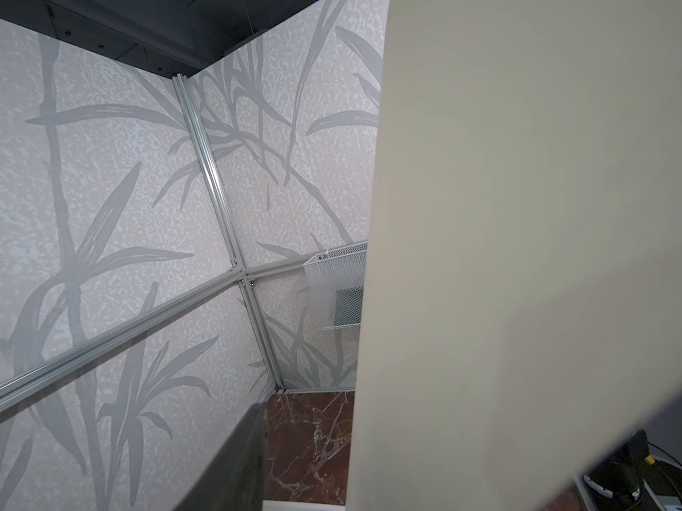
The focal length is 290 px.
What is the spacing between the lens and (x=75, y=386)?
0.49 metres

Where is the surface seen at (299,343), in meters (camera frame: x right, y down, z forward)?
(-0.141, 0.272, 0.946)

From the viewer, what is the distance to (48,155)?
0.51 metres

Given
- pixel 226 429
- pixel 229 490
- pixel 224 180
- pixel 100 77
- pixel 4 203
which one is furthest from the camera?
pixel 224 180

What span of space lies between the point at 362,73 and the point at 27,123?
676 mm

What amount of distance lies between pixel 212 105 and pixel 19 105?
1.414 ft

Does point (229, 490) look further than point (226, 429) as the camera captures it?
No

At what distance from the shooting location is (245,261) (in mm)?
930

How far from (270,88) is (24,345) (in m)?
0.72

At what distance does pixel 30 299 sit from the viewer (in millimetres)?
452

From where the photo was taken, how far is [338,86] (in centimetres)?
72.7

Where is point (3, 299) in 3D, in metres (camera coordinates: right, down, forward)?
(-0.522, 0.064, 0.423)

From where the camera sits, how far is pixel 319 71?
28.78 inches

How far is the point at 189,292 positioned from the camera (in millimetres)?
725

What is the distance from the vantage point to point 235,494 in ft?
0.20

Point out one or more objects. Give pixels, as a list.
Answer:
- sheet (544, 221)

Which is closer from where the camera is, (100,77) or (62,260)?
(62,260)
